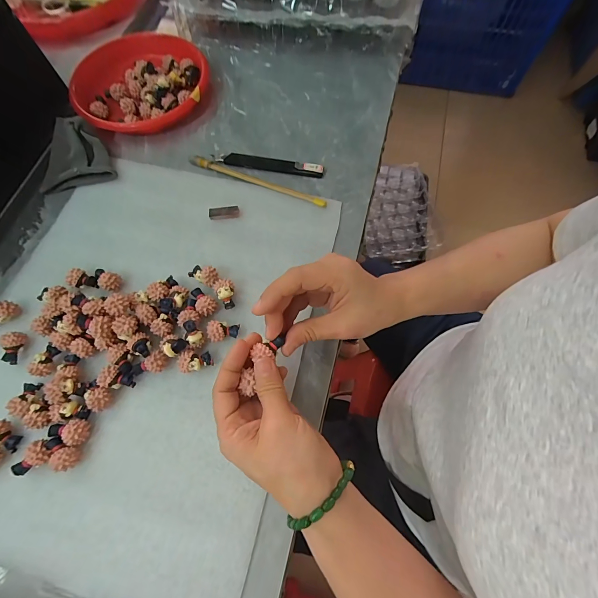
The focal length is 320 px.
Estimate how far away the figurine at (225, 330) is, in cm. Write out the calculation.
Edge pixels: (206, 329), (237, 335)
Physical span parallel to the image plane ~ 3.1 cm
Apparent span = sqrt((237 - 206)**2 + (335 - 329)**2) = 32 px
Distance = focal length * physical span / apparent span = 320 * 3.1 / 32 = 31.0 cm
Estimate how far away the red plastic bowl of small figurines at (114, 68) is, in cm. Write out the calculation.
Edge pixels: (69, 83), (210, 83)
Physical span parallel to the image plane ~ 19.2 cm
Apparent span = 210 - 69 = 141 px
Distance = focal length * physical span / apparent span = 320 * 19.2 / 141 = 43.6 cm
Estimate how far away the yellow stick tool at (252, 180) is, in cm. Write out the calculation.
Edge pixels: (191, 159), (326, 204)
Physical span parallel to the image plane ~ 17.1 cm
Apparent span = sqrt((326 - 191)**2 + (204 - 159)**2) = 142 px
Distance = focal length * physical span / apparent span = 320 * 17.1 / 142 = 38.5 cm
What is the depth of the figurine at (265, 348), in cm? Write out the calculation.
Edge pixels: (249, 355), (284, 343)
Physical span parallel to the image plane ~ 2.9 cm
Apparent span = sqrt((284 - 249)**2 + (355 - 343)**2) = 37 px
Distance = focal length * physical span / apparent span = 320 * 2.9 / 37 = 25.1 cm
